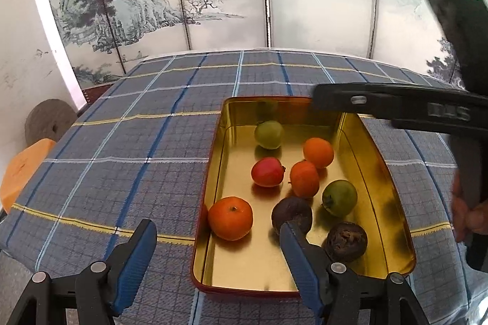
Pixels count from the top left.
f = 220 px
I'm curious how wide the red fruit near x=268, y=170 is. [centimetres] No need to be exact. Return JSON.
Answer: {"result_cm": 3}
